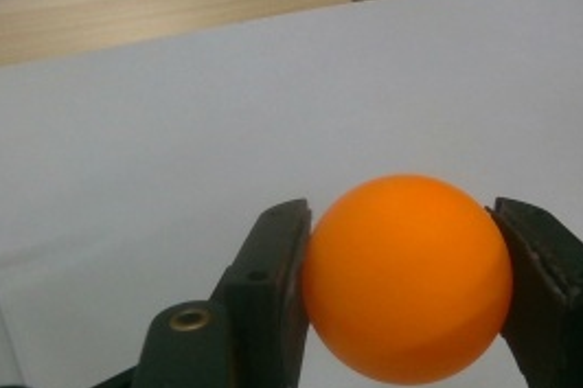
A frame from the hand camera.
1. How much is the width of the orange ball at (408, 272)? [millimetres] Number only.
34
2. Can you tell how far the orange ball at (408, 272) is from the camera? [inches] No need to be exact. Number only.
3
